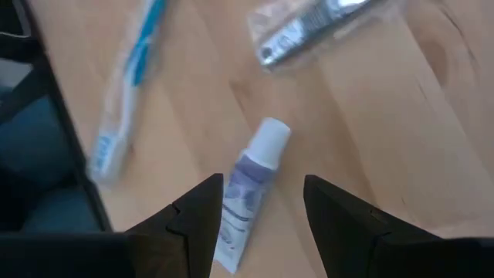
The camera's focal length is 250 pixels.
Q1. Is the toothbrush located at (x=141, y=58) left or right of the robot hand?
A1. left

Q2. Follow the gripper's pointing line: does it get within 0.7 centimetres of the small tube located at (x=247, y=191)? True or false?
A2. false

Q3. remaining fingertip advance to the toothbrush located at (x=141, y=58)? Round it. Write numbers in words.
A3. eight centimetres

